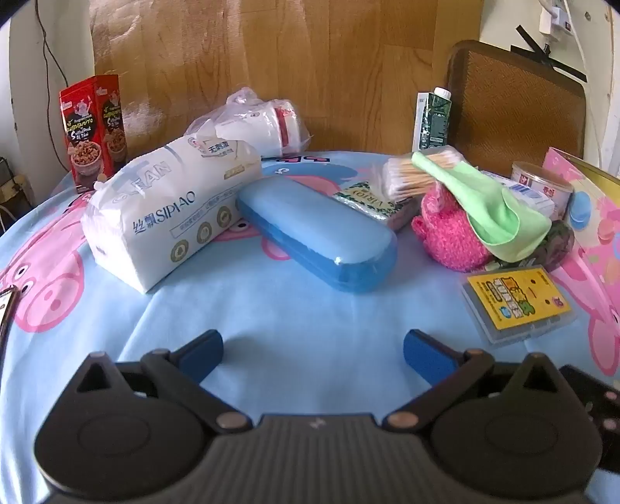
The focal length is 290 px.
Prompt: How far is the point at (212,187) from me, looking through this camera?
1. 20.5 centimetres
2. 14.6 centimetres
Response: 1

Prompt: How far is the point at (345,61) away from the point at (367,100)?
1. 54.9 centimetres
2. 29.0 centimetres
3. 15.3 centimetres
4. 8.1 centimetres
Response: 4

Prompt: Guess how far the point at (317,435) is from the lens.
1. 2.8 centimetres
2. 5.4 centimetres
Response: 2

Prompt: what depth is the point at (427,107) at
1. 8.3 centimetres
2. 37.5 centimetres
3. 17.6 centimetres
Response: 2

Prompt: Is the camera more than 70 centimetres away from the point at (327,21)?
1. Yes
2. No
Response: 2

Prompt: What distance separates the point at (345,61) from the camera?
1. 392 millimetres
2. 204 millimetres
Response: 1

